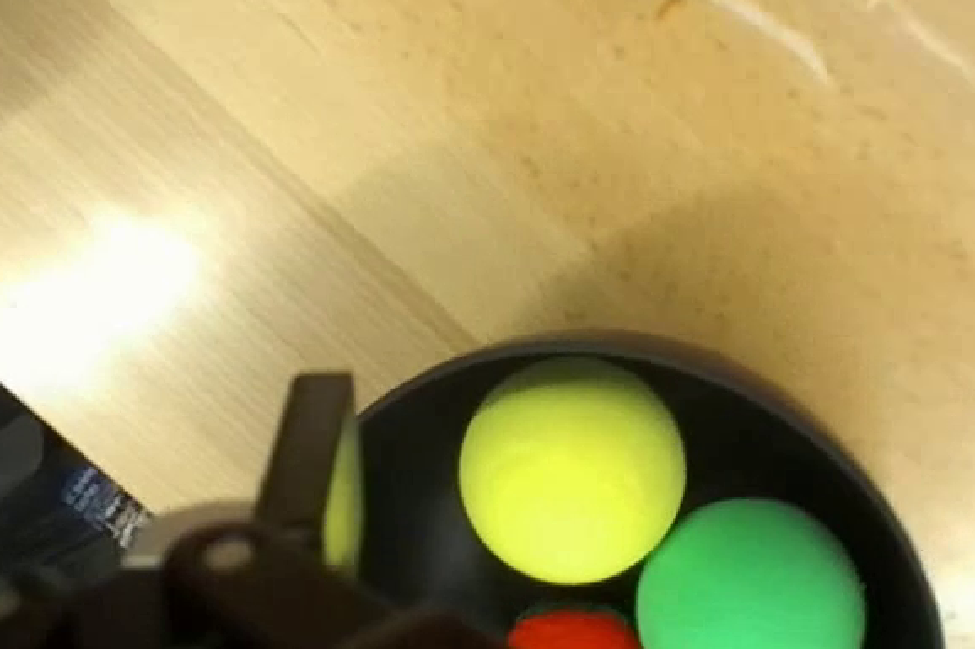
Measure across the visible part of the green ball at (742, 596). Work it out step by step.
Actual size: about 5.8 cm
Edges: (636, 599), (864, 594)
Size in pixels = sqrt((864 - 636)^2 + (599 - 594)^2) = 228 px
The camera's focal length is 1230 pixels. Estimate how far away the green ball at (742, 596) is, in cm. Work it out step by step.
Depth = focal length * actual size / size in pixels = 1230 * 5.8 / 228 = 31.3 cm
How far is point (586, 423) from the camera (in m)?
0.301
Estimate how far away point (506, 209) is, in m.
0.341
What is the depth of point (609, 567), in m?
0.311
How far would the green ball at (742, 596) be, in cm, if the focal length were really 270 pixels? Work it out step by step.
Depth = focal length * actual size / size in pixels = 270 * 5.8 / 228 = 6.9 cm
